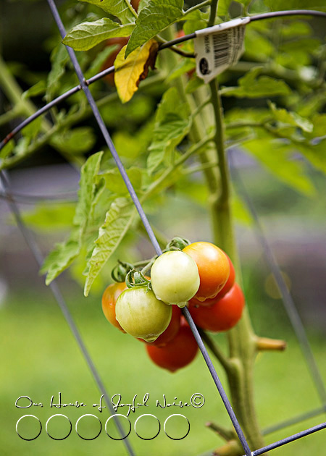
How much length does the green leaf at (x=78, y=221) have in cm?
Answer:
9.3 centimeters
How much length does the red ripe tomato at (x=209, y=268) have in cm?
Answer:
3.3 centimeters
Quick check: width of the plastic plant tag in cm?
Answer:
3.1 centimeters
Could you check which is nearer to the camera, the thick green stalk at (x=244, y=326) or the green leaf at (x=78, y=221)?
Answer:
The green leaf
Jaw opening for the unripe green tomato at (x=142, y=313) in cm?
Answer:
3.1 centimeters
